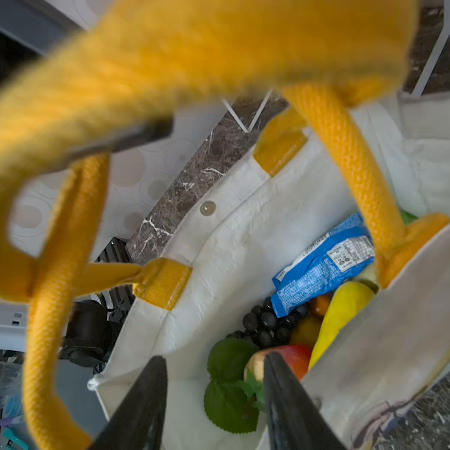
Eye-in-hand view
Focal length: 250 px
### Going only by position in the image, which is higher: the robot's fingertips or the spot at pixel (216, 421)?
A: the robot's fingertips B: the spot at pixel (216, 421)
A

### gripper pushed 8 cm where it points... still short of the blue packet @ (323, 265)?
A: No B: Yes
B

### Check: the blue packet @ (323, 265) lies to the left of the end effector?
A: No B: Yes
A

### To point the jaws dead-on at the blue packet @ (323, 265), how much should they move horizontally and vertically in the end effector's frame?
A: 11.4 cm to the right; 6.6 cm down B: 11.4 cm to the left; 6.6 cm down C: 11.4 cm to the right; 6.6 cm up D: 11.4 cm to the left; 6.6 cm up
A

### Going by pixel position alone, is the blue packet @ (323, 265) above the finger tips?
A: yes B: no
A

